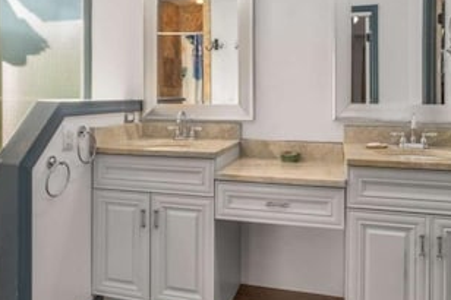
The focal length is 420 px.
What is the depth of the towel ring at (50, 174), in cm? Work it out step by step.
Endpoints: (57, 157), (53, 198)
Physical size: about 19.8 cm
Size in pixels = sqrt((57 - 53)^2 + (198 - 157)^2) = 41 px
Distance from the camera = focal length * physical size / size in pixels = 420 * 19.8 / 41 = 202.8 cm
